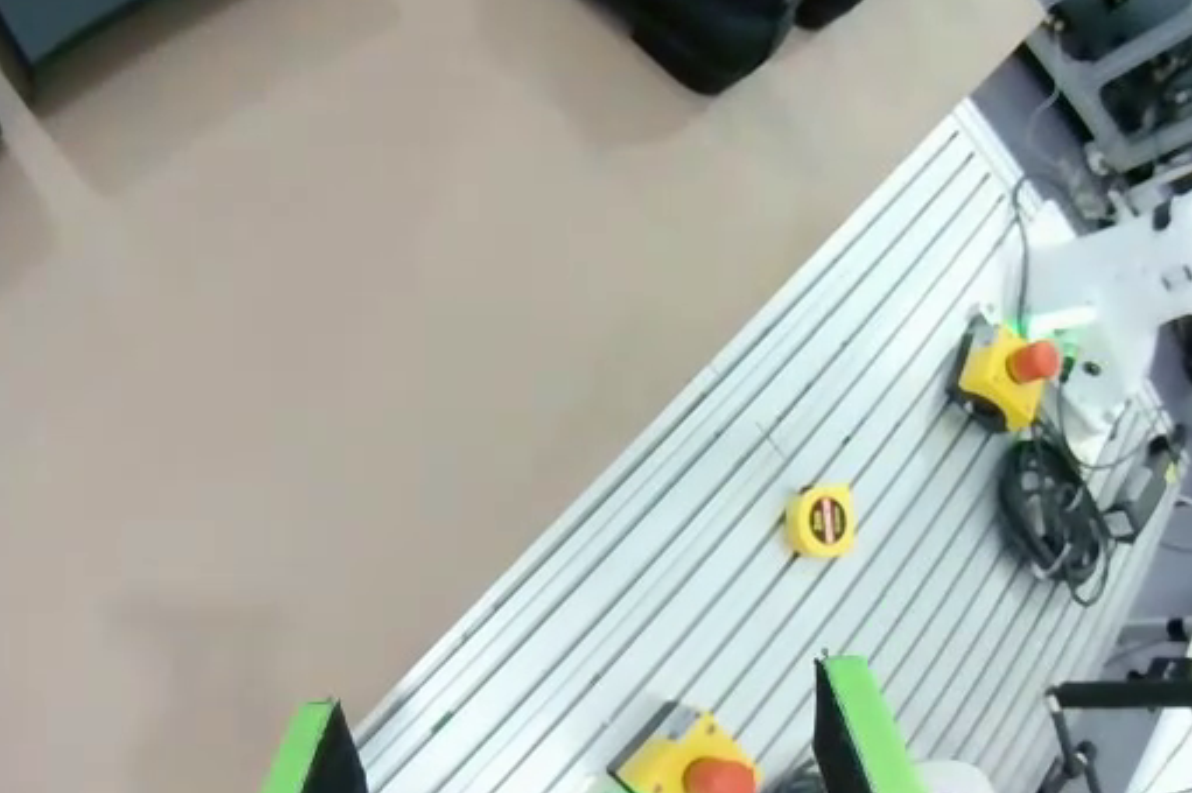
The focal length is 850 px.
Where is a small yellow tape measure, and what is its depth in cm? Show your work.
Location: (819, 516)
Edge pixels: (821, 486), (821, 556)
Size in pixels = 556 - 486 = 70 px
True size ≈ 5.7 cm
Distance = focal length · true size / size in pixels = 850 · 5.7 / 70 = 69.2 cm
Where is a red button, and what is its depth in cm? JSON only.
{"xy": [721, 784], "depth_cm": 52.1}
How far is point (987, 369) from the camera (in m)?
0.732
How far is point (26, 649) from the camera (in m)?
0.348
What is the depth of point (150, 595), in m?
0.376
